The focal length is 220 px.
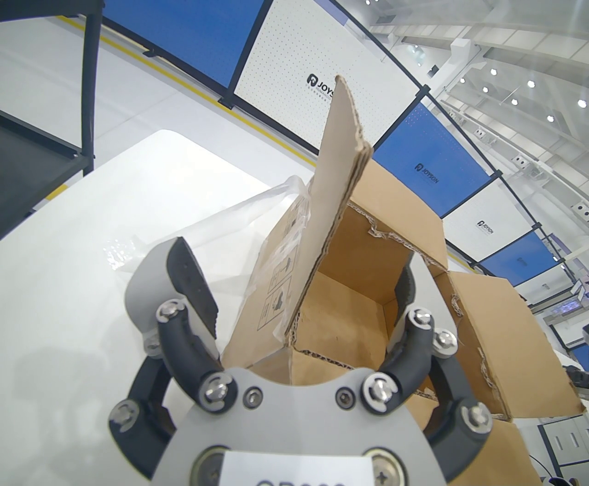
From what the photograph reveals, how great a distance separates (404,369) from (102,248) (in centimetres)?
32.4

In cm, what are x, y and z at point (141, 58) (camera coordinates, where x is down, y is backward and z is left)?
(-157.1, -173.5, 134.0)

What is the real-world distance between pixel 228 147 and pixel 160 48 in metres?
1.15

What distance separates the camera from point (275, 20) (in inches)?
64.91

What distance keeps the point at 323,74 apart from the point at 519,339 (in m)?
2.31

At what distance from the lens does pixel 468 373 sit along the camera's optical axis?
290mm

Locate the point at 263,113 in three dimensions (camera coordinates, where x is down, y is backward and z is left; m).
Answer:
(-1.288, -2.143, 0.348)

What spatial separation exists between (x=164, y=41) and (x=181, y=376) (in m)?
2.67

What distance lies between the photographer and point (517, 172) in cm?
382.4

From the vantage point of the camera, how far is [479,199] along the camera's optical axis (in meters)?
2.78

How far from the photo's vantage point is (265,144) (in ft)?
6.70

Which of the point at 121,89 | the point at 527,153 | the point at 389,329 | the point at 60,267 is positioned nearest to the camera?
the point at 60,267

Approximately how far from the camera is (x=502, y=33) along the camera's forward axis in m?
3.32

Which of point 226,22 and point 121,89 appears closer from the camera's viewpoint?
point 121,89

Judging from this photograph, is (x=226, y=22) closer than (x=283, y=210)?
No

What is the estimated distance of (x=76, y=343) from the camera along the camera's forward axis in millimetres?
189

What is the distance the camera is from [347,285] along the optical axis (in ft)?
1.47

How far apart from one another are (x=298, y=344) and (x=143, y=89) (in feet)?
6.85

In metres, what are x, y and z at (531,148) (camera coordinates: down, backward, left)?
(-1.828, -3.852, -4.492)

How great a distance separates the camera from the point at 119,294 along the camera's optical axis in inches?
9.17

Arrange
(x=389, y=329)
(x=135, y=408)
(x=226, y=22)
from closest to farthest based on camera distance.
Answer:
(x=135, y=408), (x=389, y=329), (x=226, y=22)

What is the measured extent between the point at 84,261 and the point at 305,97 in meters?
2.31
